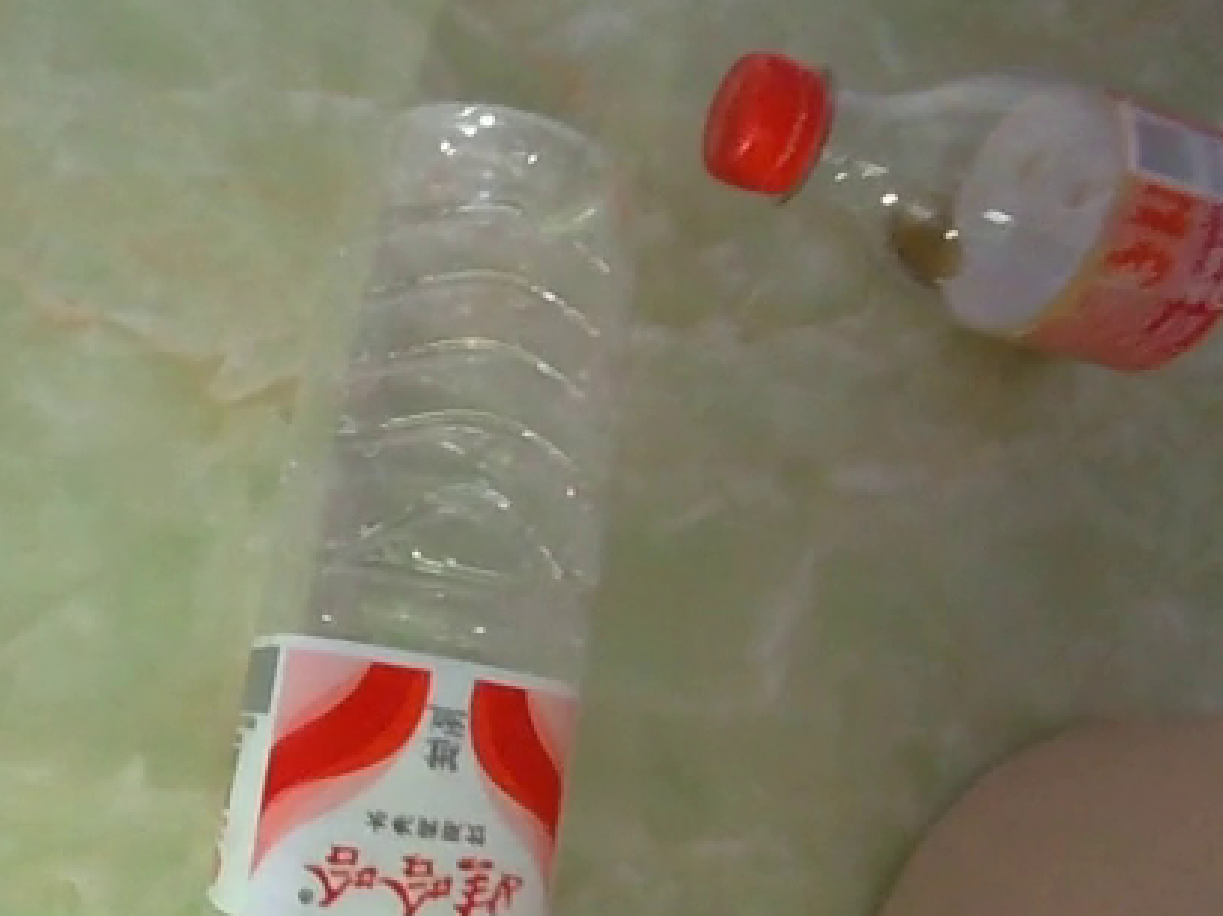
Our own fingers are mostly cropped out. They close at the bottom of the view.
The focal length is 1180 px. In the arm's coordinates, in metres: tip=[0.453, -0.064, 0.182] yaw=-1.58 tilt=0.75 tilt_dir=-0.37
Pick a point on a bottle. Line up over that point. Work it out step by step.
Bottle: pixel (383, 872)
Going straight down, the gripper lands at: (313, 827)
Offset right in the image ≈ 0.011 m
Offset up in the image ≈ -0.007 m
Image right, in the arm's axes = (cos(yaw), sin(yaw)) = (cos(-1.58), sin(-1.58)) = (-0.009, -1.000)
Image up, in the arm's axes = (-sin(yaw), cos(yaw)) = (1.000, -0.009)
Move = offset right × image right + offset up × image up = 0.011 × (-0.009, -1.000) + (-0.007) × (1.000, -0.009) = (-0.007, -0.011) m
New position = tip + move = (0.453, -0.064) + (-0.007, -0.011) = (0.446, -0.075) m
Length of the move = √((-0.007)² + (-0.011)²) = 0.013 m
Lined up to begin with (within 0.02 m)? 0.013 < 0.02, so yes
